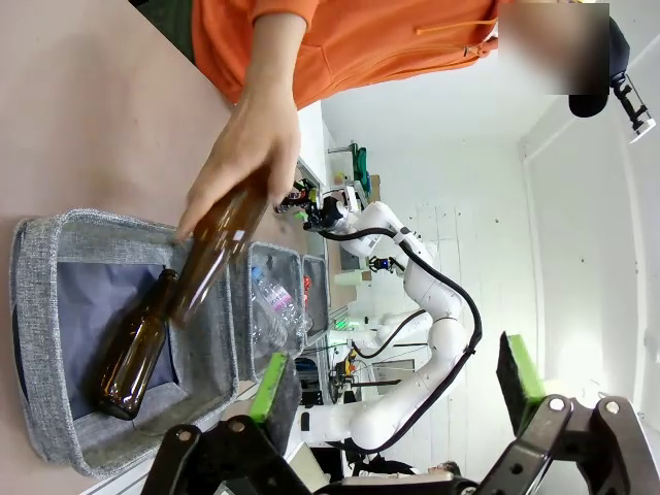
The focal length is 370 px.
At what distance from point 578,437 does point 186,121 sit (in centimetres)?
62.7

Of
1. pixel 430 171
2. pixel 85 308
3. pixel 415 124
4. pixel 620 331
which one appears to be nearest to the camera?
pixel 85 308

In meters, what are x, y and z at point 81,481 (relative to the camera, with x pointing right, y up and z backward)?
(-0.252, -0.232, -0.267)

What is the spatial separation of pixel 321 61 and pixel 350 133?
2.892m

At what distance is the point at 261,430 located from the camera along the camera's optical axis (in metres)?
0.093

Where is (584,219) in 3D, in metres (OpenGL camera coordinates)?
(1.945, 0.261, -2.400)

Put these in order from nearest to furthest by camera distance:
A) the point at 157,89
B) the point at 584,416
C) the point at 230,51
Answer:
the point at 584,416
the point at 157,89
the point at 230,51

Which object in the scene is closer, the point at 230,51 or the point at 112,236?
the point at 112,236

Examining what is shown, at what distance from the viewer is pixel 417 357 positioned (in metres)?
2.821

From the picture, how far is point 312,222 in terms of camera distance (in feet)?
3.496

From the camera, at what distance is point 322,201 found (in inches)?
40.10

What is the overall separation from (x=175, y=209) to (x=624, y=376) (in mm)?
2830

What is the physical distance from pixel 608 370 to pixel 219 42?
3006 mm

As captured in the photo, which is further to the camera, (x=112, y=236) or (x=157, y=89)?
(x=157, y=89)

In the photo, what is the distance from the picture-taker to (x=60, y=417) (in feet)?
0.688

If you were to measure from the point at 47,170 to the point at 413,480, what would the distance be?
38.5cm

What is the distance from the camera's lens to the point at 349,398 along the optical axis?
223.3cm

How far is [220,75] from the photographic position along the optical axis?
681mm

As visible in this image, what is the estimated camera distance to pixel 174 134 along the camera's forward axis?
20.59 inches

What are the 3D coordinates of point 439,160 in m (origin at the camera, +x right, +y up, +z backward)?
(1.124, 0.952, -3.650)

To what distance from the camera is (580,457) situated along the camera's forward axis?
0.079 meters

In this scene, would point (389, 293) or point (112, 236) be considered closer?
point (112, 236)

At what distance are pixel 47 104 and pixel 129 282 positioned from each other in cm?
22.4
